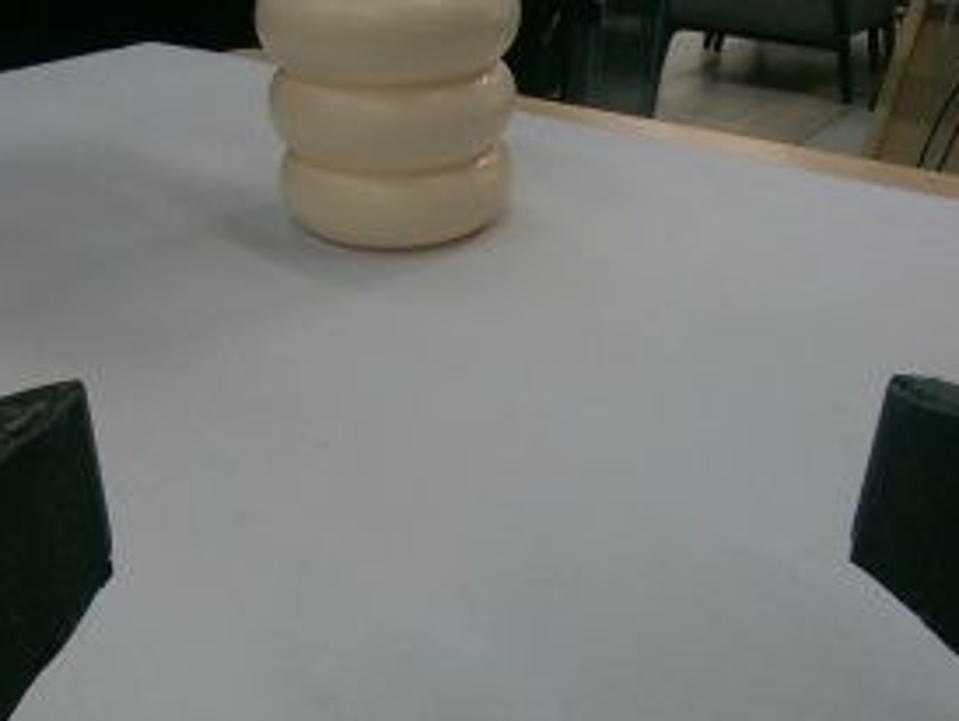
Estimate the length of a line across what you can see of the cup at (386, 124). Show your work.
Actual size ~ 9.3 cm
Edge pixels: (274, 124), (505, 124)
Apparent size = 505 - 274 = 231 px
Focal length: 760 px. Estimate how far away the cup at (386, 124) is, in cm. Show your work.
Depth = focal length * actual size / apparent size = 760 * 9.3 / 231 = 30.6 cm
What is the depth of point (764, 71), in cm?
326.5
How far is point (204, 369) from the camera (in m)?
0.25
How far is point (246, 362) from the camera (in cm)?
25.6
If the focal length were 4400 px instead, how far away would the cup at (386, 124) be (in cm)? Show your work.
Depth = focal length * actual size / apparent size = 4400 * 9.3 / 231 = 177.1 cm
